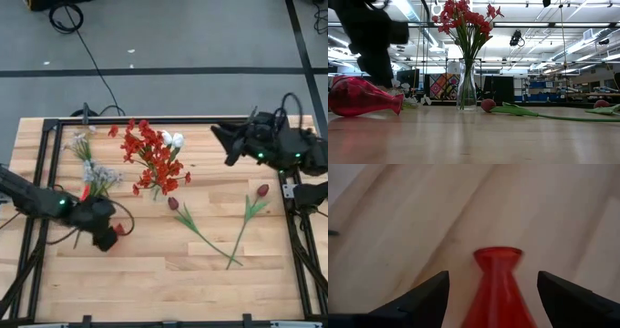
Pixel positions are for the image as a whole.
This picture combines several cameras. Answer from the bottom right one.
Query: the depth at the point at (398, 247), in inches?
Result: The point at (398, 247) sits about 6.2 in away.
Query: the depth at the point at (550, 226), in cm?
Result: The point at (550, 226) sits about 18.8 cm away.
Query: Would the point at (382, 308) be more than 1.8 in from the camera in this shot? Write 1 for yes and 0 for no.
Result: 1
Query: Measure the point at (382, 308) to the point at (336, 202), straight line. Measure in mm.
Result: About 137 mm.
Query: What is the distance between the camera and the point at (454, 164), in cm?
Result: The point at (454, 164) sits about 17.4 cm away.
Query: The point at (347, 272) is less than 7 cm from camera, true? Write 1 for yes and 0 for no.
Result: 0
